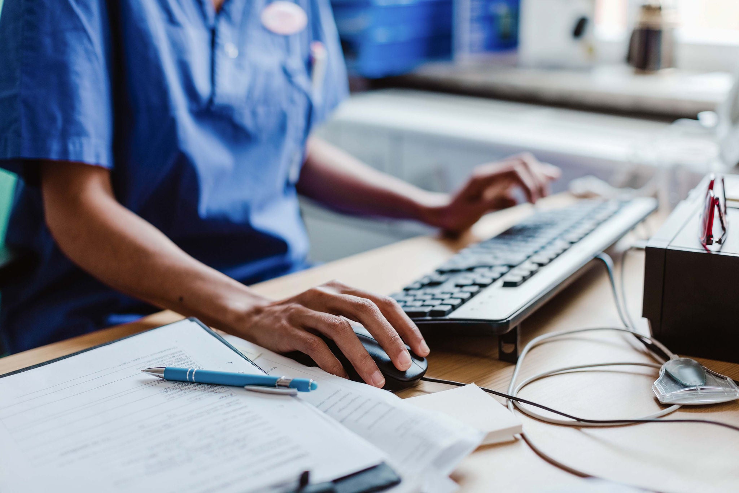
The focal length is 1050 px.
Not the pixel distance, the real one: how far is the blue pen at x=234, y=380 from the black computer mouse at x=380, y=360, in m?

0.13

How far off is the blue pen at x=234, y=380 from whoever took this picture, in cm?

84

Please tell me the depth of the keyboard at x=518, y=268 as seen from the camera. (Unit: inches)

42

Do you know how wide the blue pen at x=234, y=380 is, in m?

0.01

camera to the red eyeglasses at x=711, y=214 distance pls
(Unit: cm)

95

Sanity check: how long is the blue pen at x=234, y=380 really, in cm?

14

